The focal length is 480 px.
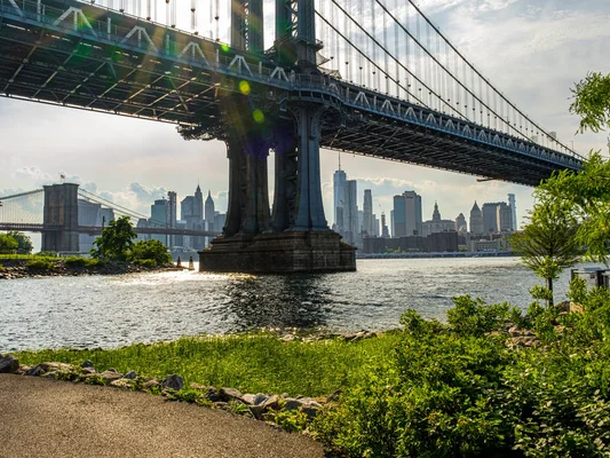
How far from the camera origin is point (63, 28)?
4486 centimetres

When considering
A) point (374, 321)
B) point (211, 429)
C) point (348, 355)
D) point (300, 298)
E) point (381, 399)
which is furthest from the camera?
point (300, 298)

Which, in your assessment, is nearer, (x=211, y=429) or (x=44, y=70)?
(x=211, y=429)

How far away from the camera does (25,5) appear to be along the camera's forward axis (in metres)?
48.0

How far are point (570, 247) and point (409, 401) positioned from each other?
21852mm

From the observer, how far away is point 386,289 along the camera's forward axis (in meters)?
38.9

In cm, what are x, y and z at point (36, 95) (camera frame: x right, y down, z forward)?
(-3412, -1691, 6183)

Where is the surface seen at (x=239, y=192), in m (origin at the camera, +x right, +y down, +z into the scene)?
(-10.02, -5.54, 74.51)

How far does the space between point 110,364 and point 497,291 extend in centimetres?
3048

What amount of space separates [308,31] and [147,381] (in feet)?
217

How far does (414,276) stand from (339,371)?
5111cm

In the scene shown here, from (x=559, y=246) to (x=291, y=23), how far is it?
5639cm

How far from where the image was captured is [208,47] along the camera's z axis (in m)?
59.7

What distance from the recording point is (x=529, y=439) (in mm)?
4065

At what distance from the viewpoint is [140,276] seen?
64981 millimetres

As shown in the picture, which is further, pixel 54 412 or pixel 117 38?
pixel 117 38

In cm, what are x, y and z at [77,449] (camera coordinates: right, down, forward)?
(-261, 252, 557)

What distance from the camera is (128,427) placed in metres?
6.27

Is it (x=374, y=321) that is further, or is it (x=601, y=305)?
(x=374, y=321)

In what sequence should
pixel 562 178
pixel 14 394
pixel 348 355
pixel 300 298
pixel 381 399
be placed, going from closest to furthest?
pixel 562 178 < pixel 381 399 < pixel 14 394 < pixel 348 355 < pixel 300 298

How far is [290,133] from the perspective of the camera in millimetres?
70035

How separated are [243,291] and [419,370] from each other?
32920 millimetres

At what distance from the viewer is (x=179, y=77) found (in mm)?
54848
